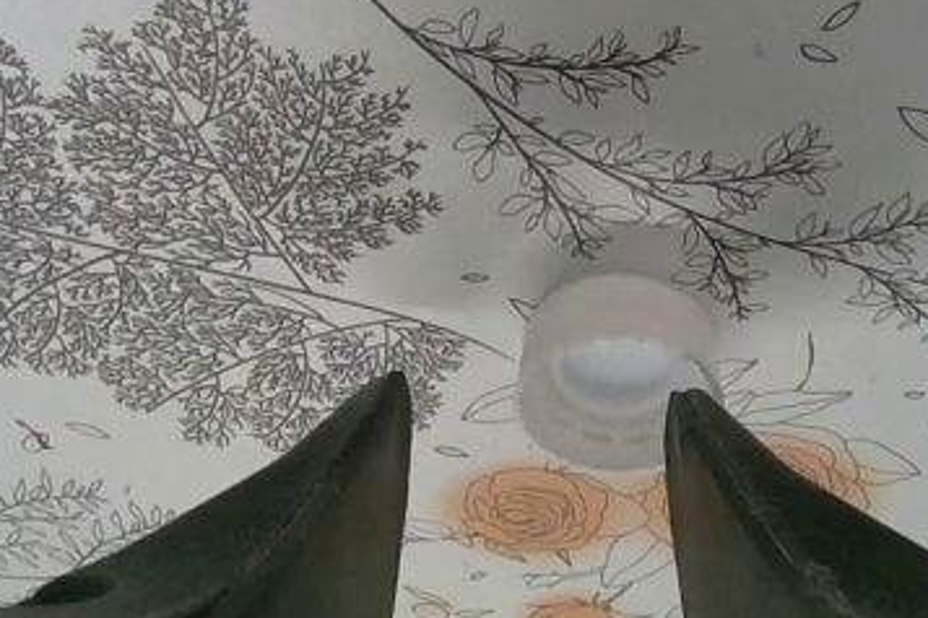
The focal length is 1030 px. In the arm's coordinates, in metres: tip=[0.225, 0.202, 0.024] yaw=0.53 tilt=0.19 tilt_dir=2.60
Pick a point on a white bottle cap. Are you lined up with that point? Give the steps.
White bottle cap: pixel (617, 359)
Going straight down, the gripper lands at: (543, 351)
Gap right in the picture: about 0.012 m
Gap up in the picture: about -0.002 m
Picture right, in the arm's axes = (cos(yaw), sin(yaw)) = (cos(0.53), sin(0.53)) = (0.863, 0.506)
Picture up, in the arm's axes = (-sin(yaw), cos(yaw)) = (-0.506, 0.863)
Move = gap right * picture right + gap up * picture up = 0.012 * (0.863, 0.506) + (-0.002) * (-0.506, 0.863) = (0.011, 0.004) m
Goal = tip + move = (0.225, 0.202) + (0.011, 0.004) = (0.236, 0.206) m
Distance to move = sqrt(0.011^2 + 0.004^2) = 0.012 m
Lined up (within 0.02 m)? 0.012 < 0.02, so yes
